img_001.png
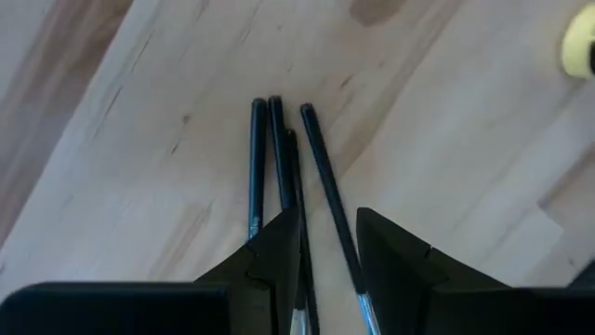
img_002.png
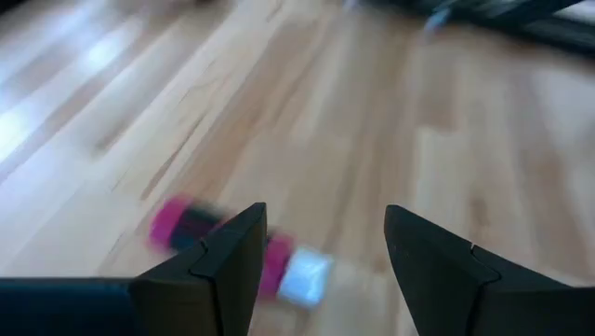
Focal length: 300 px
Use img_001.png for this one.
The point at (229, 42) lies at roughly 10.0 cm from the camera.
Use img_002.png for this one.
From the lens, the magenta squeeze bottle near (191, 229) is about 17.3 cm away.
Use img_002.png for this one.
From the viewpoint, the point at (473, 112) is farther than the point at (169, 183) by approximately 8.2 cm.
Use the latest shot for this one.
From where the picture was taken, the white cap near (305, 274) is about 16.9 cm away.
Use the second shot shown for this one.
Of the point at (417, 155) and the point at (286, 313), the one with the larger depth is the point at (417, 155).
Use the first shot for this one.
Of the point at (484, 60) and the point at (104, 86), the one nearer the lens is the point at (104, 86).
